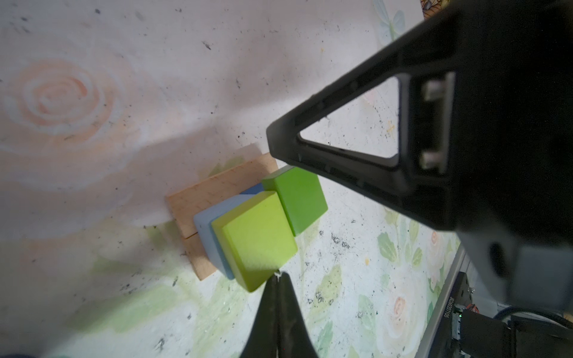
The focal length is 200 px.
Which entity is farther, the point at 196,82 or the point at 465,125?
the point at 196,82

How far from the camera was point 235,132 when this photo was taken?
0.492 feet

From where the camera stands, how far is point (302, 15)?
0.658 feet

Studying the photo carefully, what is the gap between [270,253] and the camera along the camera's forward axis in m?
0.090

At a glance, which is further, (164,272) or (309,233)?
(309,233)

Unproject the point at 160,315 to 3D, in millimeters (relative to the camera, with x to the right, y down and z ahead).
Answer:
(-67, 76, 114)

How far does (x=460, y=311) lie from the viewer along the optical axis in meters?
0.340

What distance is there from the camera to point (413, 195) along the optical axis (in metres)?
0.074

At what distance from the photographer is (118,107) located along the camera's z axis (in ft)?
0.364

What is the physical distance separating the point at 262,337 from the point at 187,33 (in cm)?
16.4

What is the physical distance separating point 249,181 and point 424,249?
333 millimetres

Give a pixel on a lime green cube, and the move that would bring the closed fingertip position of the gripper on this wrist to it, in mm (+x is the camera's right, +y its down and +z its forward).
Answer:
(257, 236), offset (-9, -25, -7)

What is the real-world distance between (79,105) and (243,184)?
0.093m

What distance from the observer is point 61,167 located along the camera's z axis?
9.7 cm

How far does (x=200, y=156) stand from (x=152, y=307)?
8.6cm

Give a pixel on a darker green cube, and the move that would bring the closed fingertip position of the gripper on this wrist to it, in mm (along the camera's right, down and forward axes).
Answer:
(297, 198), offset (10, -38, 7)

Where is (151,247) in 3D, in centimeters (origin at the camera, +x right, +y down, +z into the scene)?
(-7.3, 4.0, 11.4)

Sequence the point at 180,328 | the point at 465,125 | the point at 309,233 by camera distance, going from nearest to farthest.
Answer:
the point at 465,125
the point at 180,328
the point at 309,233

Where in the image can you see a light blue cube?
[206,229]

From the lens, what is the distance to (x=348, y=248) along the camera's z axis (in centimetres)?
21.3
